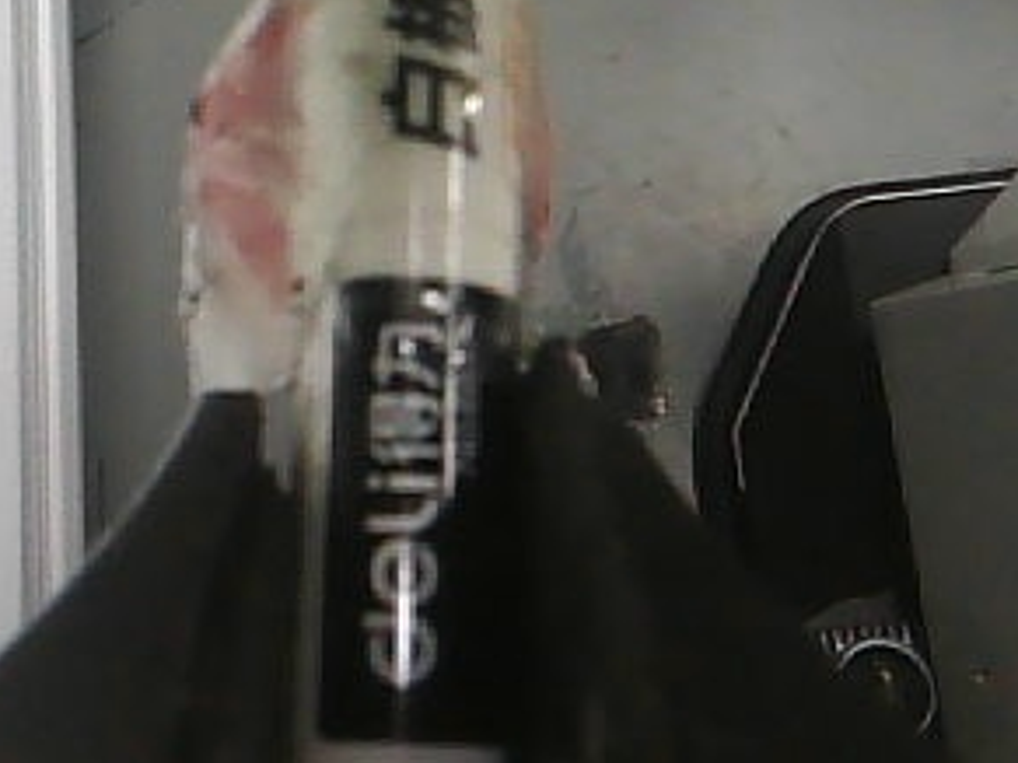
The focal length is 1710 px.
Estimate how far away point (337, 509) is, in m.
0.109
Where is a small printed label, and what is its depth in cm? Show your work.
Position in the image: (421, 348)
Opposite edges: (411, 738), (424, 284)
Apparent size = √((424 - 411)² + (738 - 284)²) = 454 px
Real size ≈ 2.8 cm
Distance = focal length × real size / apparent size = 1710 × 2.8 / 454 = 10.5 cm
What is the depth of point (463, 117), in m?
0.119
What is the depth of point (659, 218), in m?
1.116
